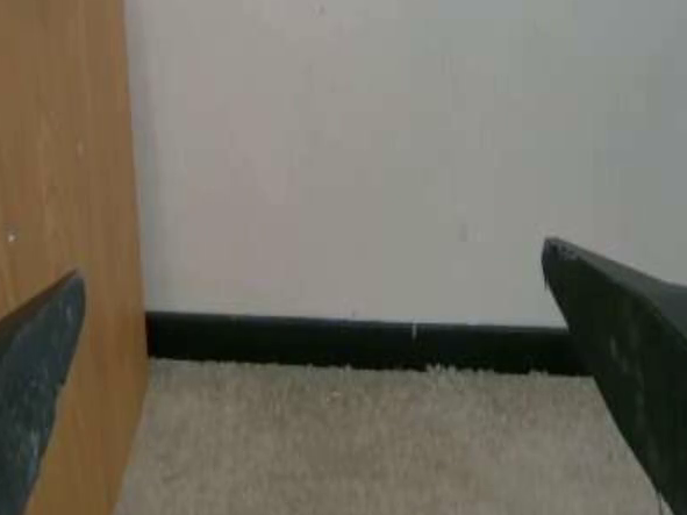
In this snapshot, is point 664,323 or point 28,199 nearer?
point 664,323

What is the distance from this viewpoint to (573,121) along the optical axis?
0.743 m

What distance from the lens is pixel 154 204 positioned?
0.710 meters

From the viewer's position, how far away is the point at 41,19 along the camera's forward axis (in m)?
0.374

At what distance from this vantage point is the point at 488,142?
29.07 inches

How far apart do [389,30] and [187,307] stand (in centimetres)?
38.7

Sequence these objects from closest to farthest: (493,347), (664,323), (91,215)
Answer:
(664,323) → (91,215) → (493,347)

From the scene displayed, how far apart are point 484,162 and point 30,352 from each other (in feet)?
2.302

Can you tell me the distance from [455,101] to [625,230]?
0.936ft

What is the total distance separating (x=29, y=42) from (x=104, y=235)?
20.3 centimetres

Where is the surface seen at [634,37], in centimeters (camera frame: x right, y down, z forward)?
(34.5, -19.9, 71.2)

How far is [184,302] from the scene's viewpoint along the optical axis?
0.773 metres

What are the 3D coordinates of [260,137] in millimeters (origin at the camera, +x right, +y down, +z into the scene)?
(-104, -112, 698)

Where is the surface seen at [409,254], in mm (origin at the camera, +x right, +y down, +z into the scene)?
(87, -4, 786)

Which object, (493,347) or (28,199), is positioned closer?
(28,199)

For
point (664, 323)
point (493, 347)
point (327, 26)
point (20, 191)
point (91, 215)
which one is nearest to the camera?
point (664, 323)

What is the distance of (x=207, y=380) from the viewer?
75.8 centimetres

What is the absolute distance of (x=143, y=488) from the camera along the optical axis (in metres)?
0.617

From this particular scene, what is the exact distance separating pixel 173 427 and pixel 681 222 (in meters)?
0.700

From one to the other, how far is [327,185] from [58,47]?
38.4cm

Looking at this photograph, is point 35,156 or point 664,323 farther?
point 35,156

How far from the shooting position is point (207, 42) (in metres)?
0.645

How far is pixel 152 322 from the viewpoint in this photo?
0.767 m
